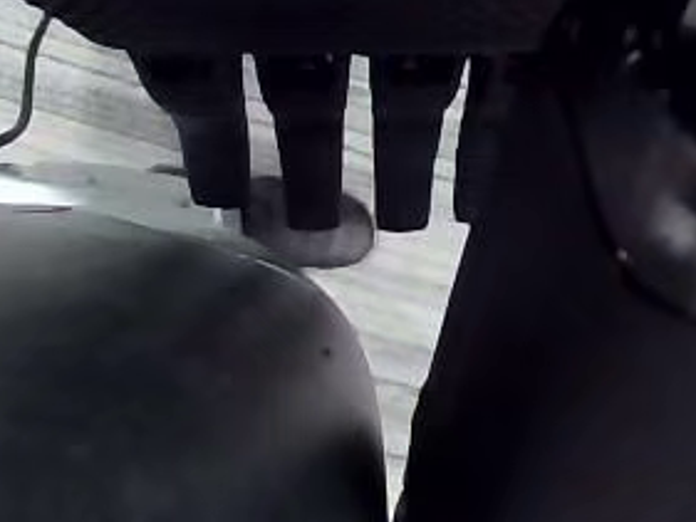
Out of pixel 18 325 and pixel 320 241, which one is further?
pixel 320 241

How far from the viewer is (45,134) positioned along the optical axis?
24.09 inches

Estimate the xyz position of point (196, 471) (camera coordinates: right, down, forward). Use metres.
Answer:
(-0.015, 0.021, 0.076)

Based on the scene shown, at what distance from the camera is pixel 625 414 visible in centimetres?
6.0

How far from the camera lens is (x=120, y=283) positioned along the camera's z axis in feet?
0.306

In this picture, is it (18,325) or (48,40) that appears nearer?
(18,325)

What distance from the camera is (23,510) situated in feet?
0.203

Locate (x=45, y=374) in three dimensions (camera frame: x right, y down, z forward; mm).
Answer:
(-29, 11, 75)

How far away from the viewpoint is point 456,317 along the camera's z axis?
0.249 feet

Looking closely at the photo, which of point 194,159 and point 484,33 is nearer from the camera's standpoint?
point 484,33

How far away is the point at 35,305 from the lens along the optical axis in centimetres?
8.4

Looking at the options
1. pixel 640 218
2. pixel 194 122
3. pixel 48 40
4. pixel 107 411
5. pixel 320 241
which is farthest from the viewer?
pixel 48 40

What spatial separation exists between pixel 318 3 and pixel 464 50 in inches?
0.61

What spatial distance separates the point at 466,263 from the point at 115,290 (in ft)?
0.141

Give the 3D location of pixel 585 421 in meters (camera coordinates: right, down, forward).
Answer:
(0.020, 0.014, 0.062)

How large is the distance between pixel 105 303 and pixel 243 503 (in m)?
0.029

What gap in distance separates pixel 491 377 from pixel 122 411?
0.119ft

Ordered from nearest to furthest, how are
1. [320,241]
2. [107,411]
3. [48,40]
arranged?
1. [107,411]
2. [320,241]
3. [48,40]

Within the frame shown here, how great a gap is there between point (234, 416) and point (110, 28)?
42mm

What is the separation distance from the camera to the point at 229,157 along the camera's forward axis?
0.491ft

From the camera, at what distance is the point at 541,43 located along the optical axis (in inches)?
2.50

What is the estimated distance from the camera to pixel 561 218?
0.192 feet
